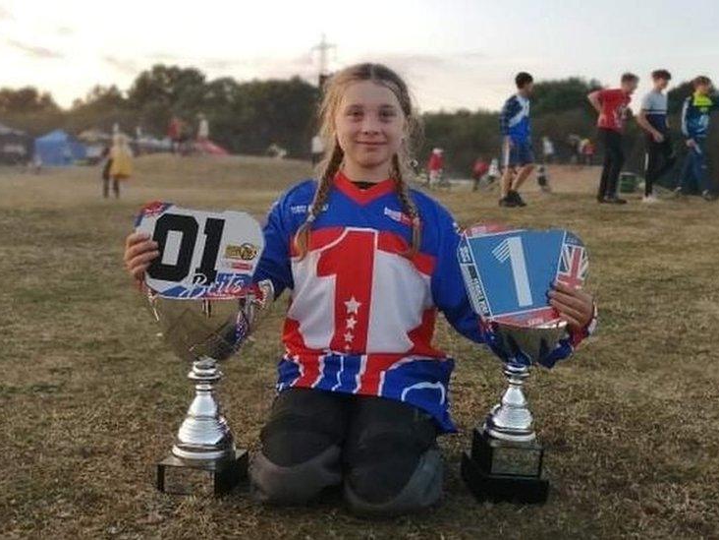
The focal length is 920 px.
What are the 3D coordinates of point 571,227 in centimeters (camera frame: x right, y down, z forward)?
(210, -42, 922)

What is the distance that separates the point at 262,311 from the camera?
2.63m

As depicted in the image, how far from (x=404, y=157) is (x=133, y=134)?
65.8 m

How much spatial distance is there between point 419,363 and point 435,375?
0.21ft

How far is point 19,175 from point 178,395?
33622 mm

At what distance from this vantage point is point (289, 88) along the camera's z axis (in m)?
72.4

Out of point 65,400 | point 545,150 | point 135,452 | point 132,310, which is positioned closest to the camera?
point 135,452

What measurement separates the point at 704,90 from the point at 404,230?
34.1ft

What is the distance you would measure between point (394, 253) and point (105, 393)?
1436 millimetres

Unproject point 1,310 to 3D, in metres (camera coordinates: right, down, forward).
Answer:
(-1.97, 0.22, 5.08)

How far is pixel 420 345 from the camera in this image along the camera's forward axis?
265cm

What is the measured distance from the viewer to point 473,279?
2430 millimetres

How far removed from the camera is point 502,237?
2.42m

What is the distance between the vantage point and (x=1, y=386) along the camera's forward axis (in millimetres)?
3514

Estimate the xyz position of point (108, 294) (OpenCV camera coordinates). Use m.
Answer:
(-1.57, 0.15, 5.75)

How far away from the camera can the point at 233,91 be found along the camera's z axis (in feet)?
251

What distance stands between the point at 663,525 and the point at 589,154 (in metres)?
28.7

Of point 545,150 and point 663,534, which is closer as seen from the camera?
point 663,534

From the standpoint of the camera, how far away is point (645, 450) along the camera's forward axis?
297cm

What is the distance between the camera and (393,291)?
8.56 ft

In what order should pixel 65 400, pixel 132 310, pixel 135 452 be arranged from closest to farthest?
pixel 135 452 → pixel 65 400 → pixel 132 310

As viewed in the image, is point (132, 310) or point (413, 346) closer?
point (413, 346)
